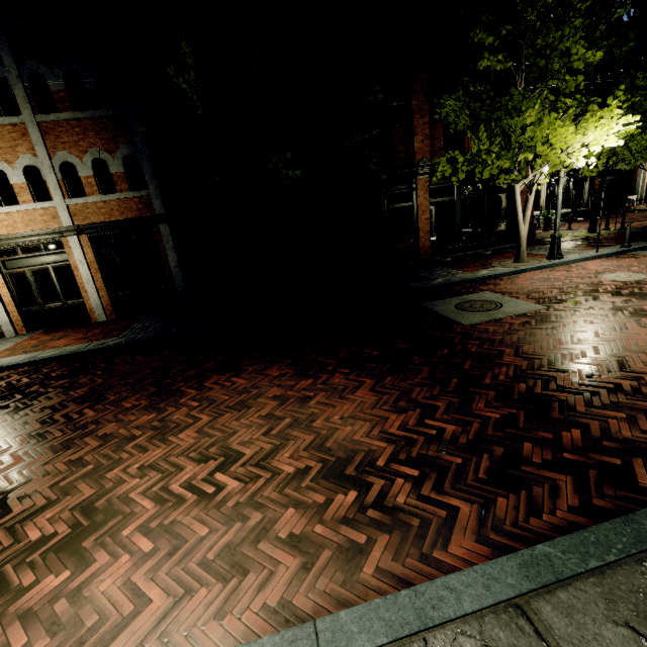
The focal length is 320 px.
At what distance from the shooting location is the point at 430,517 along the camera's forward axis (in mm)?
2768

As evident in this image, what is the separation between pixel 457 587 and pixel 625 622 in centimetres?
88

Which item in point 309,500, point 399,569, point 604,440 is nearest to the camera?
point 399,569

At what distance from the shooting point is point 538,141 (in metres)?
9.10

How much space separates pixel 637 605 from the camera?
74.5 inches

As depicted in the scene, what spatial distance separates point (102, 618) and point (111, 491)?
4.79ft

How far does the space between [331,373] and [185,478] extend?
274cm

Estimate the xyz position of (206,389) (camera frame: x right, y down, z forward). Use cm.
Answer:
(-205, 116, 568)

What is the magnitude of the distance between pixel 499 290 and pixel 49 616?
10.1m

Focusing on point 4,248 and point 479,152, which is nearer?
point 479,152

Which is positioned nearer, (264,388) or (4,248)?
(264,388)

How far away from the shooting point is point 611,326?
5.86 metres

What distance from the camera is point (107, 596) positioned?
2.51 meters

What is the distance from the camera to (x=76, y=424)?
516 cm

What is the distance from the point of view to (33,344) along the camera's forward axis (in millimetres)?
10141

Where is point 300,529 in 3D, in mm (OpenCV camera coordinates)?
(-199, 1799, 2828)

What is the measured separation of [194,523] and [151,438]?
1.89 metres

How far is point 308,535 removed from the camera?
2766 millimetres

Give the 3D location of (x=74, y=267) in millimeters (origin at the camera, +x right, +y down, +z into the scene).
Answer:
(-8865, -1996, 11508)

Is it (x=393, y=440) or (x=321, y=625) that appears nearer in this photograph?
(x=321, y=625)

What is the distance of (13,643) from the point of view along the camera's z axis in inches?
90.0

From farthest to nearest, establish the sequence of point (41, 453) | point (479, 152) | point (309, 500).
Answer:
1. point (479, 152)
2. point (41, 453)
3. point (309, 500)

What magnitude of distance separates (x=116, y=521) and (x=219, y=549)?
124 cm
